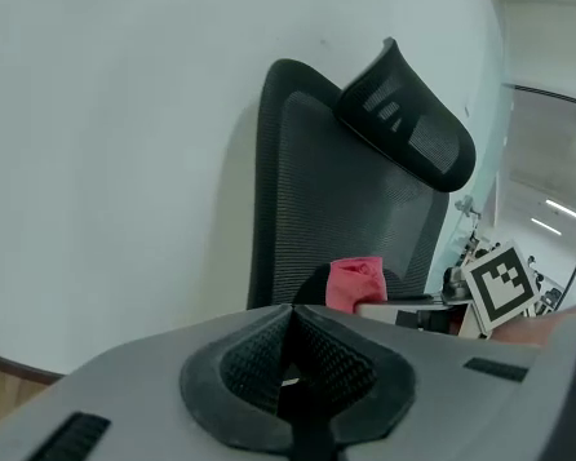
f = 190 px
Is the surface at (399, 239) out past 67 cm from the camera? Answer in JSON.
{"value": false}
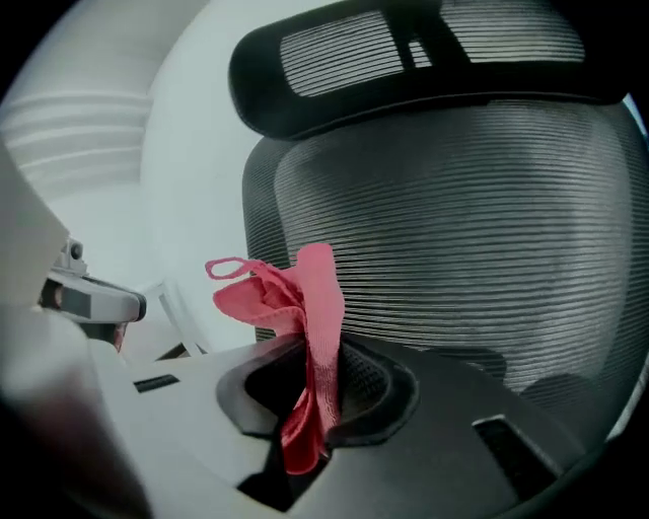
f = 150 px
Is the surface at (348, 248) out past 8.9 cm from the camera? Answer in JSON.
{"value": true}
